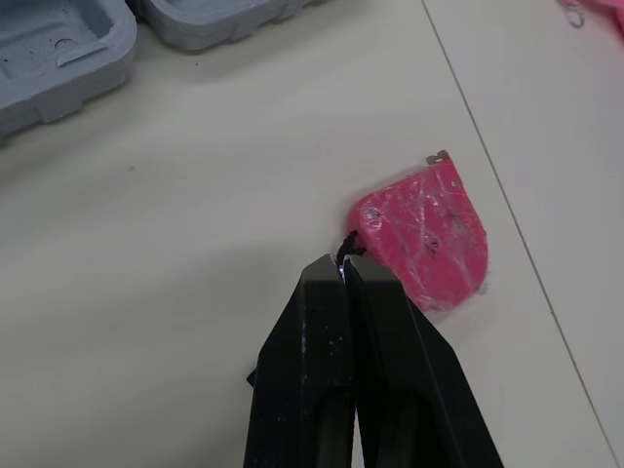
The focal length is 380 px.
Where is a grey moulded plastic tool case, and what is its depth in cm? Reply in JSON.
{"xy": [58, 44], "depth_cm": 12.7}
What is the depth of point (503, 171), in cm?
21.2
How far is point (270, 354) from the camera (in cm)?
6.2
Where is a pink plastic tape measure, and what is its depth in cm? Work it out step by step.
Pixel: (425, 234)
Endpoints: (392, 183), (460, 303)
Span in pixels = √((460 − 392)² + (303 − 183)²) = 138 px
Actual span ≈ 6.0 cm
Distance = focal length × actual span ÷ span in pixels = 380 × 6.0 ÷ 138 = 16.5 cm
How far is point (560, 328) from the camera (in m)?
0.205
